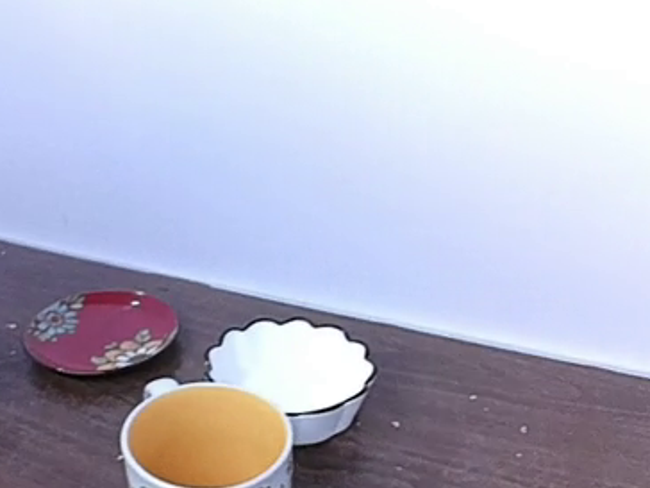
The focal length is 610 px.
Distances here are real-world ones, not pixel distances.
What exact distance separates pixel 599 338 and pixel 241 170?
43.5 cm

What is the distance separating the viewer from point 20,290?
661mm

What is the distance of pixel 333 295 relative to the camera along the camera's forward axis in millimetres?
689

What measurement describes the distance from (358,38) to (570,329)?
0.376 m

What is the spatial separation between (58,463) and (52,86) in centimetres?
50.6

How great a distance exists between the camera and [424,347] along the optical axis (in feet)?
2.000

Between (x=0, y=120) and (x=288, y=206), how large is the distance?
44.9cm

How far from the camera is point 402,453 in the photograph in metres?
0.457

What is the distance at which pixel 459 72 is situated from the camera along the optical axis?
1.856 feet

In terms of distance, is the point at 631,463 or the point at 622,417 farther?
the point at 622,417

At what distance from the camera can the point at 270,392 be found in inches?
19.91

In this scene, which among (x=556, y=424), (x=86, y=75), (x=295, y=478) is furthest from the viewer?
(x=86, y=75)

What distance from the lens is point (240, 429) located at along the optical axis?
0.331 m

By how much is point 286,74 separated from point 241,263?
22.9 cm

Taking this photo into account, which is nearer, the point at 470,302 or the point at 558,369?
the point at 558,369

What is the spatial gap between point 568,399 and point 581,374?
0.053m

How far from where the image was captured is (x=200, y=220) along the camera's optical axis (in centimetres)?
71.2

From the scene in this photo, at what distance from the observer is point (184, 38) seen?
0.641 meters

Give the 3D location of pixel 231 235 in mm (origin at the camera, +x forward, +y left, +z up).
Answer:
(705, 109, 11)

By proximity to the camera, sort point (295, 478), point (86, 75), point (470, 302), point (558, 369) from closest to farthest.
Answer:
1. point (295, 478)
2. point (558, 369)
3. point (470, 302)
4. point (86, 75)

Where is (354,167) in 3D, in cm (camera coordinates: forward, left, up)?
(63.1, -3.1, 8.0)

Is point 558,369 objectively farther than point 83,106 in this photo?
No

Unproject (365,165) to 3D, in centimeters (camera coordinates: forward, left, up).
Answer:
(62.7, -4.2, 8.2)
